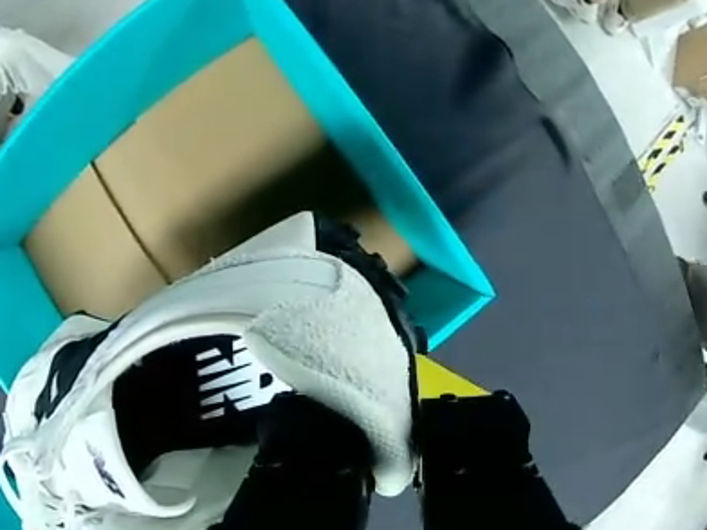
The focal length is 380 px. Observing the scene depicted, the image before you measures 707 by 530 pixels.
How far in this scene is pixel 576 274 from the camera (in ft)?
1.307

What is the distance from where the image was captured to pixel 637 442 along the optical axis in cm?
48.2

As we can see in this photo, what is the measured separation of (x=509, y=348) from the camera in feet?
1.319

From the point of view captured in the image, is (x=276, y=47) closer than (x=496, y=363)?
Yes

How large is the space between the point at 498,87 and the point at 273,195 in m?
0.257

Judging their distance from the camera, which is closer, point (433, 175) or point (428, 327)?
point (428, 327)

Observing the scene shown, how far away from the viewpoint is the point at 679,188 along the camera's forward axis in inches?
50.02

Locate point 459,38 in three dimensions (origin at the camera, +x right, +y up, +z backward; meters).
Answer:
(0.107, 0.236, -0.334)

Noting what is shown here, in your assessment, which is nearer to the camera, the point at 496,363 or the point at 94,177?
the point at 94,177

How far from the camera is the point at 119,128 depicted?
0.298m

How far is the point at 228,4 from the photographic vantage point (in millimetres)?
233

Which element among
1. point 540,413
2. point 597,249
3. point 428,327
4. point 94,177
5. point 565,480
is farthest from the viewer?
point 565,480

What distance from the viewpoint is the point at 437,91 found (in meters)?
0.342

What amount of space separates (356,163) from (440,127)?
0.104m

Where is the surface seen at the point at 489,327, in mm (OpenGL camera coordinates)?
(147, -71, -393)

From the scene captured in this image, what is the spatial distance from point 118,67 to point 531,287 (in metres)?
0.449

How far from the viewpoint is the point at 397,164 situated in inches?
8.54

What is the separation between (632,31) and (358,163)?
1.747 metres

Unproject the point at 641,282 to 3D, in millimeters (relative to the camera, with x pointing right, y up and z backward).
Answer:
(397, -37, -419)

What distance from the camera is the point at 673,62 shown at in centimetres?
115.5

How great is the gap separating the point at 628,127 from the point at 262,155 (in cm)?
155.3

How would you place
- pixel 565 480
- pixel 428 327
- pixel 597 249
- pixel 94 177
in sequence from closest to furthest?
1. pixel 428 327
2. pixel 94 177
3. pixel 597 249
4. pixel 565 480

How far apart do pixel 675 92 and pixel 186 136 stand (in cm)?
202.5
